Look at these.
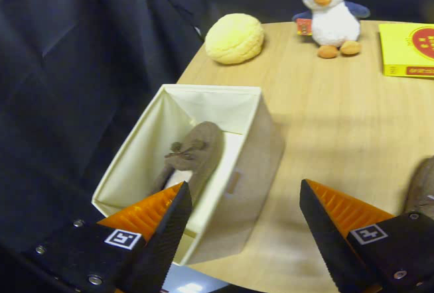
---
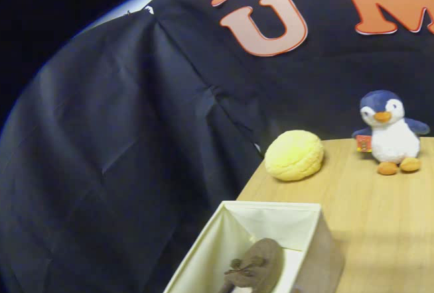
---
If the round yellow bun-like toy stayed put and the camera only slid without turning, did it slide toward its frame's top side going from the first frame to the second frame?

Yes.

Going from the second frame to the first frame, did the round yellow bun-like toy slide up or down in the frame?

Up.

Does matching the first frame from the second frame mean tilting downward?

Yes.

